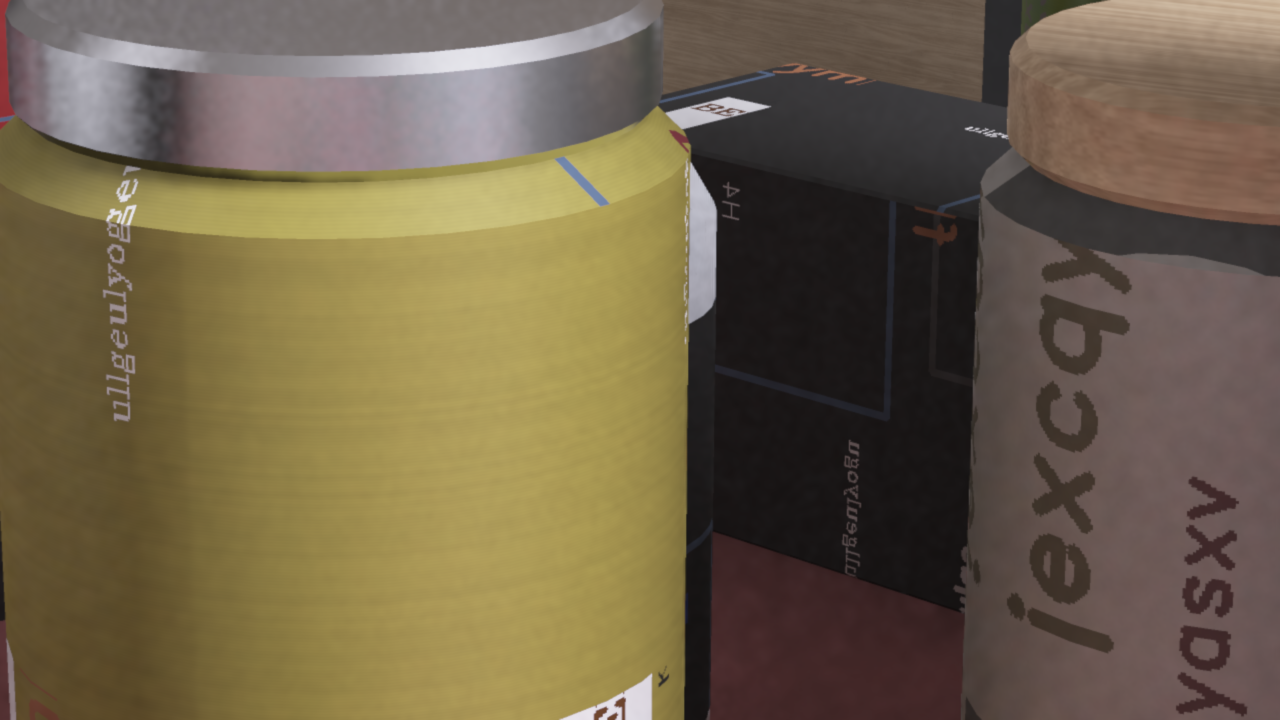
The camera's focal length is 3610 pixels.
Q: The point at 419,137 and the point at 885,509: how much farther off is the second one? Use a full sentence.
A: The distance from the camera to the point at 885,509 exceeds that to the point at 419,137 by 25.0 centimetres.
Q: distance camera the point at 693,308
Use a full sentence.
A: The estimated depth of the point at 693,308 from the camera is 54.3 centimetres.
Q: Straight-line distance, the point at 475,681 to the point at 885,509? Use a full sentence.
A: The distance from the point at 475,681 to the point at 885,509 is 24.1 centimetres.
Q: which of the point at 995,82 and the point at 475,681 does the camera see from farther away
Use a full sentence.
A: Of the point at 995,82 and the point at 475,681, the camera is farther from the point at 995,82.
Q: Work out how far the point at 1262,684 is from the camera's viewpoint. Use a full sentence.
A: The point at 1262,684 has a depth from the camera of 45.7 centimetres.
Q: At what distance from the camera does the point at 1272,205 appear? Use a full sentence.
A: In camera coordinates, the point at 1272,205 has a depth of 44.2 centimetres.
Q: Estimate the real-world distance between the point at 1262,684 and the point at 419,137. Use a full sentence.
A: The Euclidean distance from the point at 1262,684 to the point at 419,137 measures 13.1 centimetres.
Q: Find the real distance, not the image one, between the point at 1272,205 and the point at 995,82. Use a full sentence.
A: The Euclidean distance from the point at 1272,205 to the point at 995,82 measures 262.3 centimetres.
